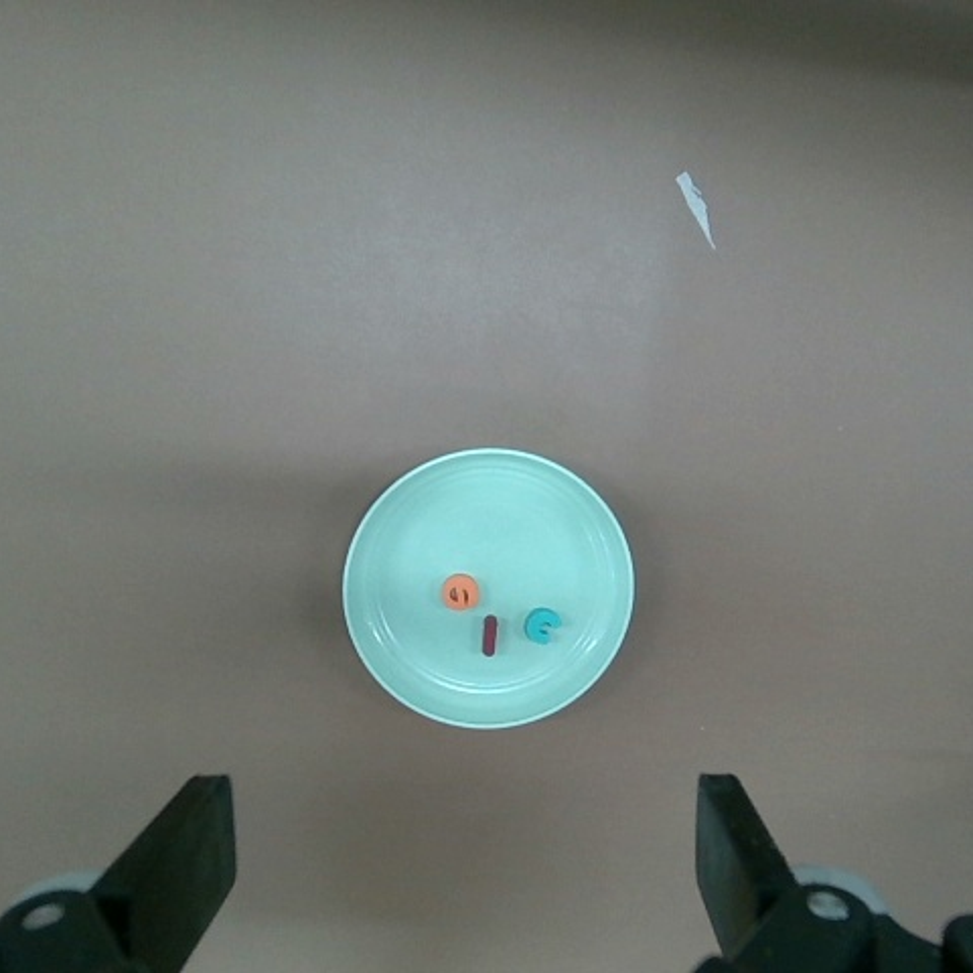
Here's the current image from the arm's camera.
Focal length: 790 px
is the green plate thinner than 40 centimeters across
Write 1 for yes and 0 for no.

1

